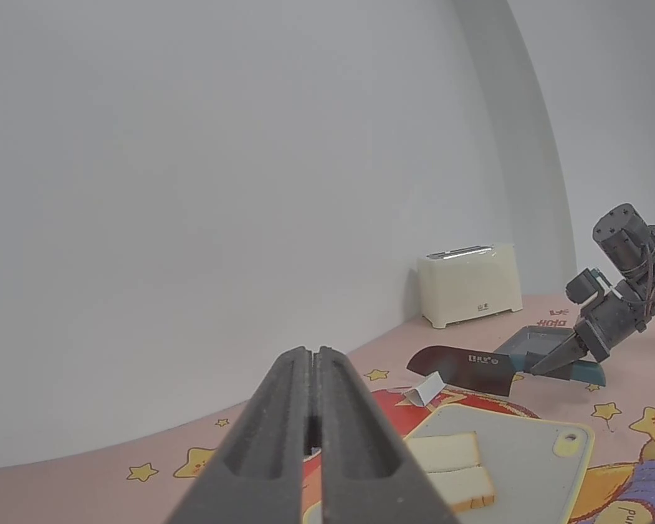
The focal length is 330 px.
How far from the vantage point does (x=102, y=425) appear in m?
0.383

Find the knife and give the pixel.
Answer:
(465, 363)

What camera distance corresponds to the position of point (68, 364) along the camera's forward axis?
1.167ft

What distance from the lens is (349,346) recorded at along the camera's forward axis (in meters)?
0.758

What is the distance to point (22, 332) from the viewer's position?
0.312 metres

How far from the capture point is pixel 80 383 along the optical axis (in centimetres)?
36.6

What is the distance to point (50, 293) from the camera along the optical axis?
13.35 inches

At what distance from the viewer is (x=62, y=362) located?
349 millimetres
